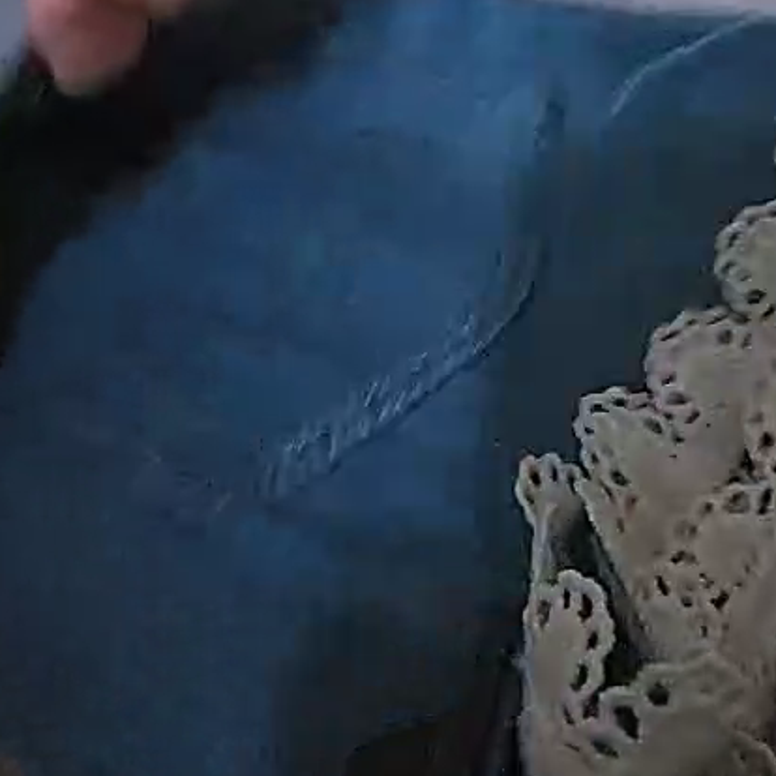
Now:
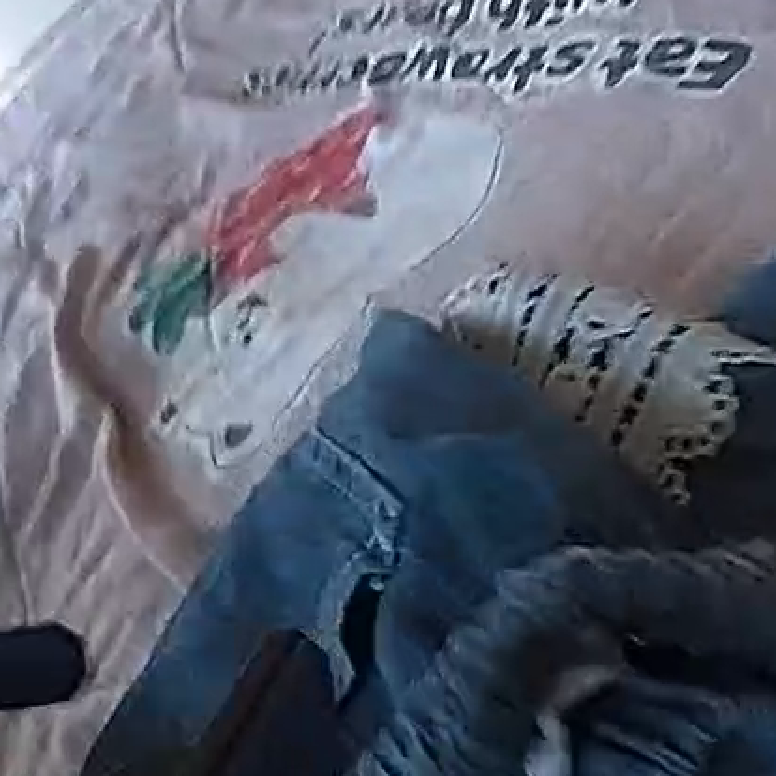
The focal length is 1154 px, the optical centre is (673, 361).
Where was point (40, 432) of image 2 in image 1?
hidden
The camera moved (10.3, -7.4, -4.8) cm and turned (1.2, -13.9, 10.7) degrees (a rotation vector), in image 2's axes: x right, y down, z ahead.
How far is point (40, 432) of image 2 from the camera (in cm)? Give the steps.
Same point in image 1: hidden, so can't triangulate
Depth ~ 36.4 cm
